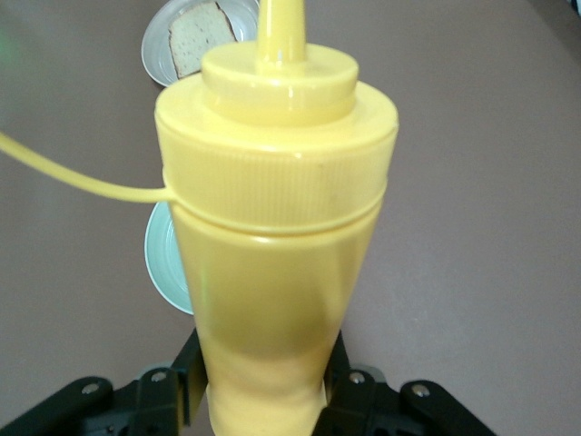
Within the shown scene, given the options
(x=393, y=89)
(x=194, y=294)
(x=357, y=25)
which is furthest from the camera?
(x=357, y=25)

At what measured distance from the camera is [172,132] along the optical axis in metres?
0.072

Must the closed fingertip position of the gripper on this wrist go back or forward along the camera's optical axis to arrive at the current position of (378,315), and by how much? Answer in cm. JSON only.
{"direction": "forward", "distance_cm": 21.5}

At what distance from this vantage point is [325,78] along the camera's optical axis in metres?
0.075

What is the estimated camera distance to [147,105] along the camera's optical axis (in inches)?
21.35

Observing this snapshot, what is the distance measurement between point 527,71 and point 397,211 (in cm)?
24.3

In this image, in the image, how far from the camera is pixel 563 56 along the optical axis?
427mm

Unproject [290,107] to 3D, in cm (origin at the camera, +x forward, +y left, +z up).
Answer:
(7.4, 0.1, 2.3)

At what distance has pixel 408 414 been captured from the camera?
0.337 ft

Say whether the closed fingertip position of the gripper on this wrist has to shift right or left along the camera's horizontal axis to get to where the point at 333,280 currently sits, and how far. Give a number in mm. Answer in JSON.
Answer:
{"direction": "right", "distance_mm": 22}

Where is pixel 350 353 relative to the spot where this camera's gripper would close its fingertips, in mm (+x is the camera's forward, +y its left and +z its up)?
(209, -73, -83)

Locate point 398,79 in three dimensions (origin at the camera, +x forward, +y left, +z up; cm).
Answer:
(46.4, -14.1, 18.6)

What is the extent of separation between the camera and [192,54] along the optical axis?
0.533 m

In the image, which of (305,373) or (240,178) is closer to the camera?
(240,178)

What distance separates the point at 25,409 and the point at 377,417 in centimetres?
51.3

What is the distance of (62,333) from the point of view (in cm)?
45.2

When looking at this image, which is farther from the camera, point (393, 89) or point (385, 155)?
point (393, 89)

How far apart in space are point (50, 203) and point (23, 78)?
279 mm

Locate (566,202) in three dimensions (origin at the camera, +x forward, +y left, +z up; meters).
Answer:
(0.375, -0.294, 0.019)

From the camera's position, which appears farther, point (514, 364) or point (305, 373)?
point (514, 364)

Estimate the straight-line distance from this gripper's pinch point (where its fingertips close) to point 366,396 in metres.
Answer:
0.067

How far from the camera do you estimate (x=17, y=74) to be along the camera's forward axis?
0.633 meters

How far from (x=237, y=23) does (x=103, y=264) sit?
16.07 inches

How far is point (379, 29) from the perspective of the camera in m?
0.496

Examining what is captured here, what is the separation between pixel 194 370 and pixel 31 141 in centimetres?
62.0

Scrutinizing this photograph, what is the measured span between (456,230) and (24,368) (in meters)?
0.560

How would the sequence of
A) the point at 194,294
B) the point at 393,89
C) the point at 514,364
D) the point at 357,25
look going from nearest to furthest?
1. the point at 194,294
2. the point at 514,364
3. the point at 393,89
4. the point at 357,25
